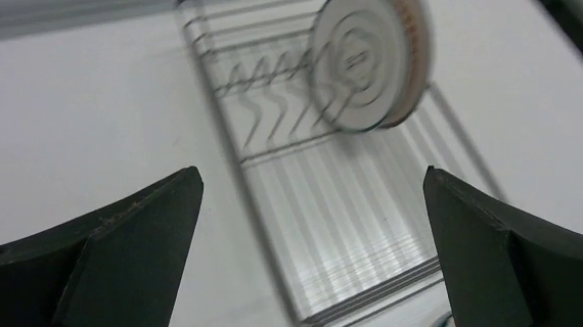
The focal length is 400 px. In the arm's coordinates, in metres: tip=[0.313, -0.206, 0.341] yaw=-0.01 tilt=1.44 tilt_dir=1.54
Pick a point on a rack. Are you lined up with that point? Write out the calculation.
Rack: pixel (332, 197)
Going straight down, the gripper lands at: (265, 311)
Offset right in the picture ≈ 0.073 m
Offset up in the picture ≈ 0.133 m
Picture right, in the arm's axes = (cos(yaw), sin(yaw)) = (cos(-0.01), sin(-0.01)) = (1.000, -0.010)
Picture up, in the arm's axes = (-sin(yaw), cos(yaw)) = (0.010, 1.000)
Move = offset right * picture right + offset up * picture up = 0.073 * (1.000, -0.010) + 0.133 * (0.010, 1.000) = (0.074, 0.132) m
New position = tip + move = (0.313, -0.206) + (0.074, 0.132) = (0.387, -0.074) m
Length of the move = sqrt(0.074^2 + 0.132^2) = 0.151 m
Lined up (within 0.02 m)? 0.151 >= 0.02, so no
